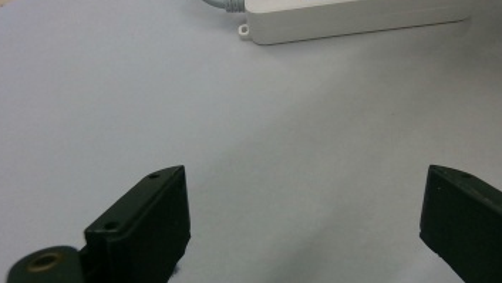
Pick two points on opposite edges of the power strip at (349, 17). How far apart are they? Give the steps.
Actual size ≈ 16.0 cm
Endpoints: (246, 17), (468, 17)
Size in the image = 468 - 246 = 222 px
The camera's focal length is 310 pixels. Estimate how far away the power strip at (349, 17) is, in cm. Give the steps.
Depth = focal length * actual size / size in the image = 310 * 16.0 / 222 = 22.3 cm
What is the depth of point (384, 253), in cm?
14.7
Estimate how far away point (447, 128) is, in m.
0.181
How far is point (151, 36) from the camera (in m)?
0.256
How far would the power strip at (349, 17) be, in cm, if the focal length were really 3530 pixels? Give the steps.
Depth = focal length * actual size / size in the image = 3530 * 16.0 / 222 = 254.4 cm
